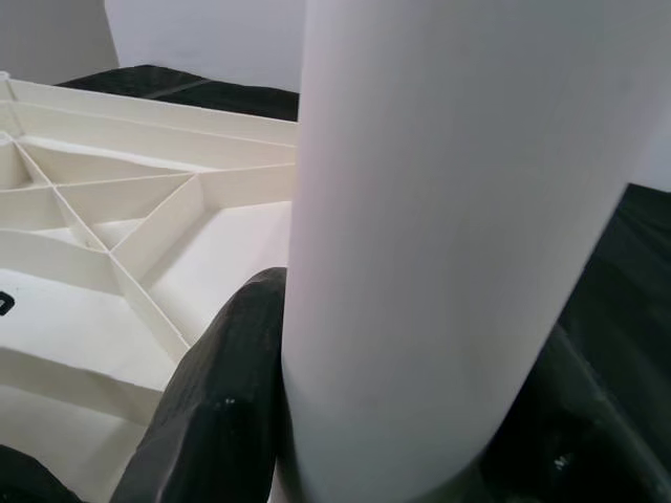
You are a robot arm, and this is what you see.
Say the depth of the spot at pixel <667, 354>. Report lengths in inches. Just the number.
10.9
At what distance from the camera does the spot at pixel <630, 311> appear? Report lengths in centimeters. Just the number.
30.5
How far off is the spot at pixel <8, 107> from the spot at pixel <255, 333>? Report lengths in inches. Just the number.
17.1
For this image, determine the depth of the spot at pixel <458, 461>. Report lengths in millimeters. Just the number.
59
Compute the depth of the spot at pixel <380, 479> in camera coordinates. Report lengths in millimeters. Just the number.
59
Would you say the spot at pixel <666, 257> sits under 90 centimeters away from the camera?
yes
